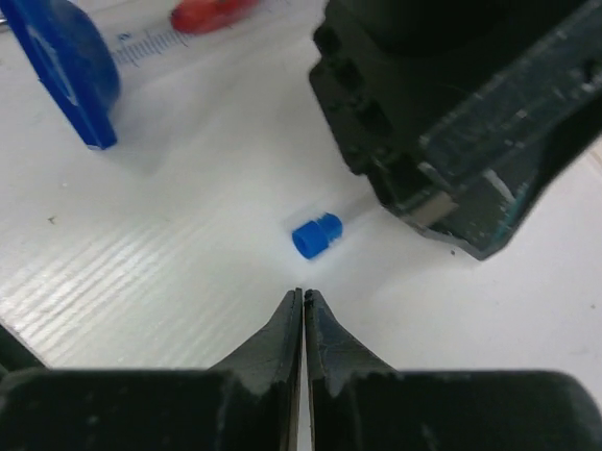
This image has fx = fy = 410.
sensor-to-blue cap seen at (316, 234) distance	0.15 m
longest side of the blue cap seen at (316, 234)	0.02 m
